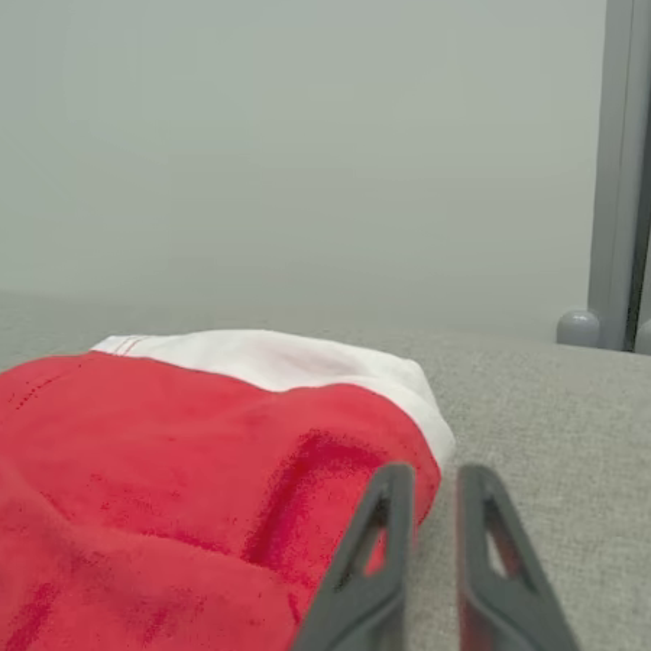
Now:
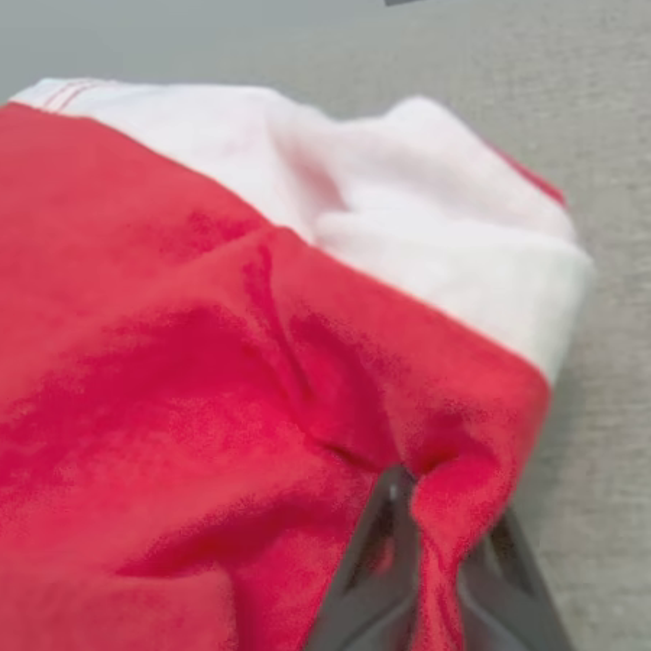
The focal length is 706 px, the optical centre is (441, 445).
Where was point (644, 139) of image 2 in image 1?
out of view
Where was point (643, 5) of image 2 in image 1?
out of view
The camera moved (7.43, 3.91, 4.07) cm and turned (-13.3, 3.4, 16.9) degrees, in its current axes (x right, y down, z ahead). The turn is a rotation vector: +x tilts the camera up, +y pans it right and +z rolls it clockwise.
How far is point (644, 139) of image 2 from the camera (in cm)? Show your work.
In image 1: out of view, so can't triangulate
Estimated depth ≈ 15.7 cm
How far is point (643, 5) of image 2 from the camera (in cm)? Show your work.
In image 1: out of view, so can't triangulate
Estimated depth ≈ 20.9 cm
